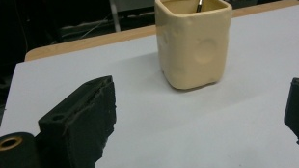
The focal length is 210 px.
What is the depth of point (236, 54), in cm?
38.0
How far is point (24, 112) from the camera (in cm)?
27.0
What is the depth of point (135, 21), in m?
2.147
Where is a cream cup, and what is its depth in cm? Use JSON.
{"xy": [194, 39], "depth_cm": 24.7}
